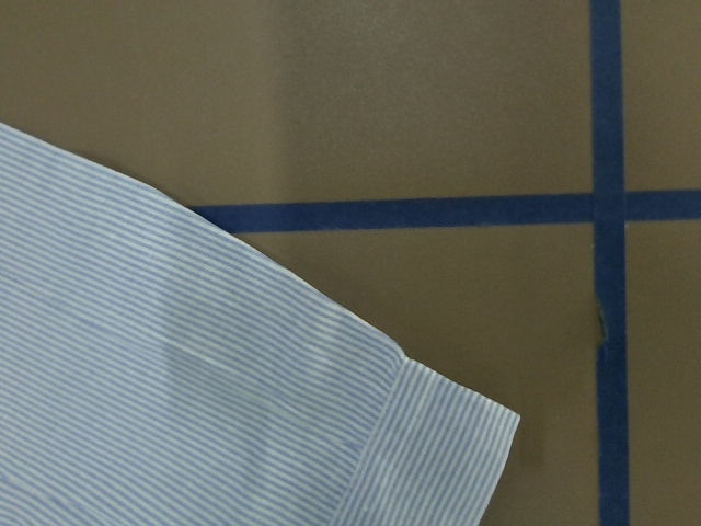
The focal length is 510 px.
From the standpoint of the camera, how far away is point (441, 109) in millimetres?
171

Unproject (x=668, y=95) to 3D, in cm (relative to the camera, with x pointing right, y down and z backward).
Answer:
(10.4, -5.4, -16.6)

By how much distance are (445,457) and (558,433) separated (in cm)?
3.9

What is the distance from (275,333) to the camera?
17.4cm

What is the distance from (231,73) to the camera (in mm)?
177

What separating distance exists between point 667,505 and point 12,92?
26.9cm

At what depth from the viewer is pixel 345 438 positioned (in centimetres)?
17.1

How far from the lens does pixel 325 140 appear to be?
17.4 cm

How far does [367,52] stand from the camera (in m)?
0.173

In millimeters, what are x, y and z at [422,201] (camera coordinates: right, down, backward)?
(24, -20, -172)

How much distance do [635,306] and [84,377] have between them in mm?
191

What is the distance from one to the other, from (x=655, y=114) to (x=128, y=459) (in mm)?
214

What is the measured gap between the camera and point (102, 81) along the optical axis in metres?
0.180

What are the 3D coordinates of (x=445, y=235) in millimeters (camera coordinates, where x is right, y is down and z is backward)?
(32, -9, -171)

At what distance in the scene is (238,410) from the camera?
0.175 metres

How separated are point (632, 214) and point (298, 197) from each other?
11.1 cm

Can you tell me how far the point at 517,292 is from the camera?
170mm

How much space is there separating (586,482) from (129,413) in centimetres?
15.8
